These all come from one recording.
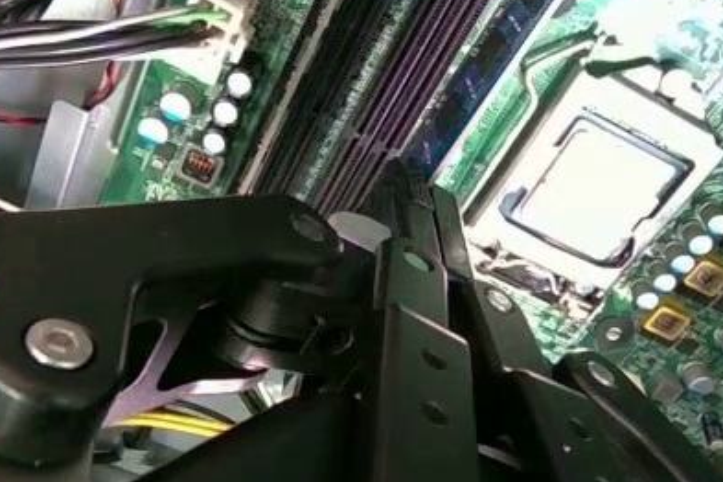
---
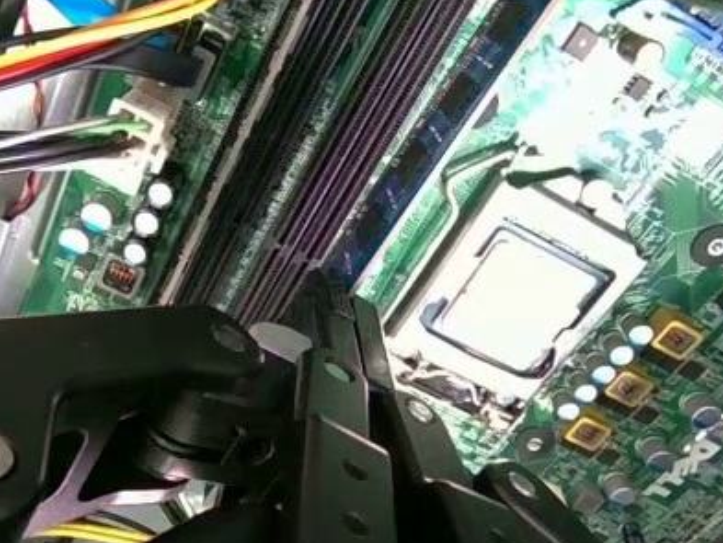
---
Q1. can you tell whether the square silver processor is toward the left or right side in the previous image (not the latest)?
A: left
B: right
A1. B

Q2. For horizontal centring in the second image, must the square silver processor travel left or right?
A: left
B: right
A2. A

